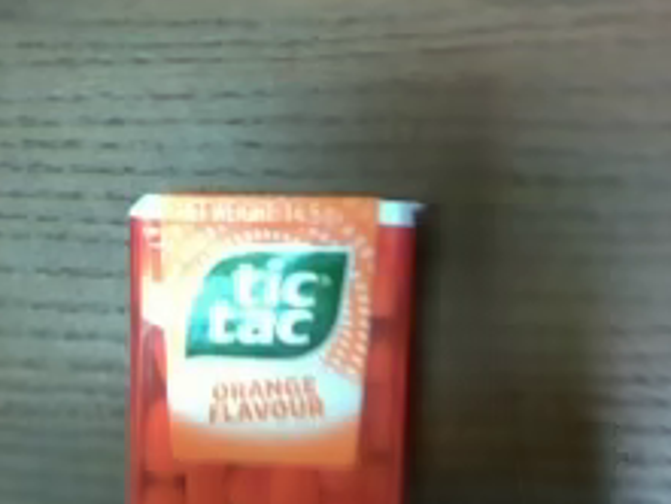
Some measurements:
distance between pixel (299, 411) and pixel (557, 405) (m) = 0.04
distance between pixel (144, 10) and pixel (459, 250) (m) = 0.06
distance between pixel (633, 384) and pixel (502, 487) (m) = 0.02
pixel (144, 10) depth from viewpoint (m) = 0.14
